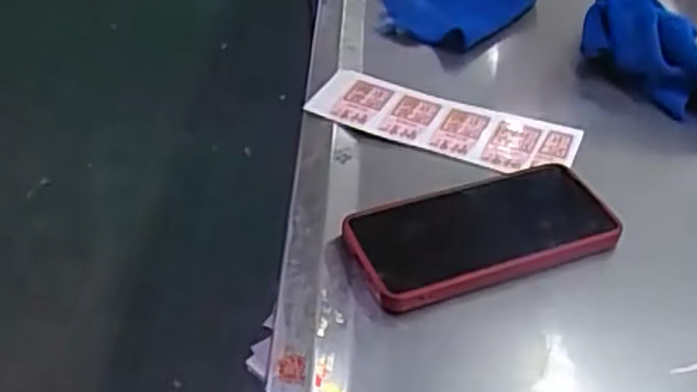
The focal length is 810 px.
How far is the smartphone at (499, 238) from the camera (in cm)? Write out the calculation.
Edges: (360, 268), (598, 197)
Real size parallel to the image plane: about 15.8 cm
Apparent size = sqrt((598 - 360)^2 + (268 - 197)^2) = 248 px
Distance from the camera = focal length * real size / apparent size = 810 * 15.8 / 248 = 51.6 cm
